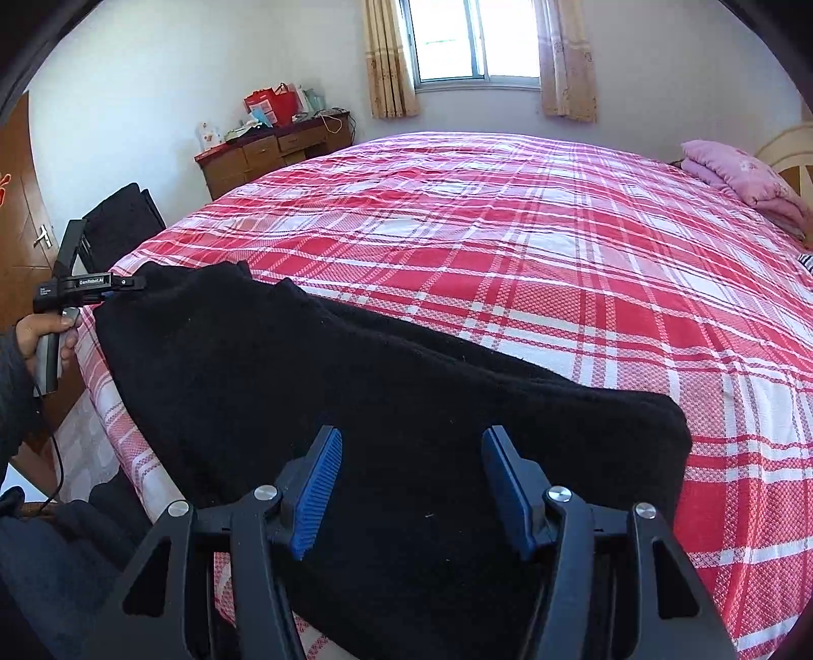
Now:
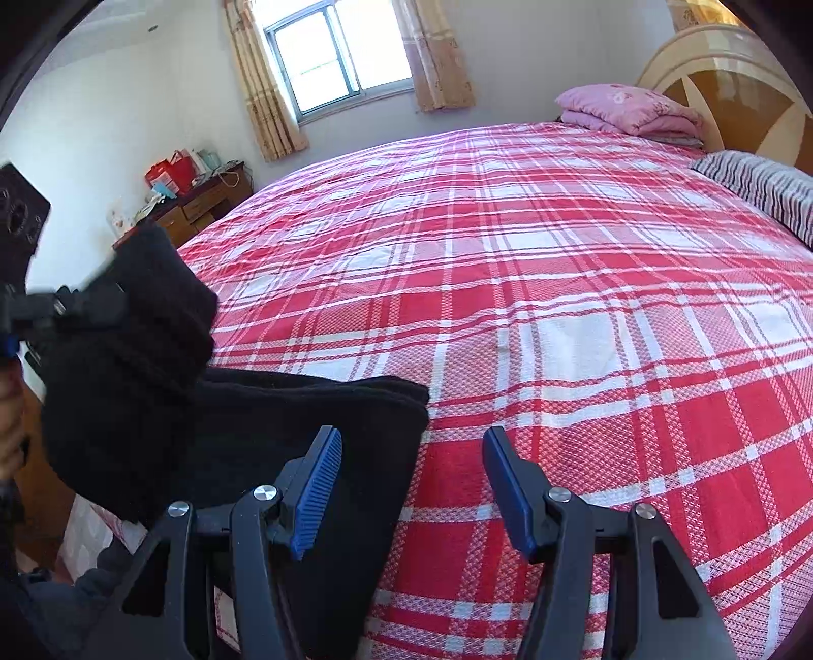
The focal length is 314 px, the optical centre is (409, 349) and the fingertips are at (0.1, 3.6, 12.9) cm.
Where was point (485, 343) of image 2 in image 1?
[713, 384]
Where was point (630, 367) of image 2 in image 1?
[801, 442]
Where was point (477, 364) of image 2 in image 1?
[709, 404]
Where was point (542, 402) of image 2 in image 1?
[761, 457]
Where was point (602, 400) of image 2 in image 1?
[790, 465]
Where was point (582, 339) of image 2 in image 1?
[775, 405]
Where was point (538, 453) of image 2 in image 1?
[759, 504]
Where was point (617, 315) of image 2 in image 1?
[792, 391]
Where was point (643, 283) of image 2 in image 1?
[799, 367]
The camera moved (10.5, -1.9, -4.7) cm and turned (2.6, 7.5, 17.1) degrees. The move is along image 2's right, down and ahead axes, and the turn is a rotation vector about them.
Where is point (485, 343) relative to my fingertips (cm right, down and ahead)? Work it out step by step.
In image 1: (713, 384)
Lens distortion: too large to triangulate
Depth ~ 17.6 cm
Right of the camera = (x - centre x) * depth / focal length = (485 - 409) * 17.6 / 314 = 4.3 cm
Down from the camera = (y - centre y) * depth / focal length = (343 - 349) * 17.6 / 314 = -0.3 cm
Offset = (right, down, depth) - fingertips = (4.3, -0.3, 17.6) - (0.1, 3.6, 12.9) = (4.2, -3.9, 4.7) cm
Between the fingers? no
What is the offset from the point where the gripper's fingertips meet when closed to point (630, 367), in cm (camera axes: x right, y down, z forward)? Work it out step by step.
In image 1: (801, 442)
Lens distortion: too large to triangulate
Depth ~ 12.6 cm
Right of the camera ~ 10.9 cm
Down from the camera ~ 0.9 cm
Offset = (right, down, depth) - fingertips = (10.9, 0.9, 12.6) - (0.1, 3.6, 12.9) = (10.8, -2.7, -0.3) cm
Between the fingers? no
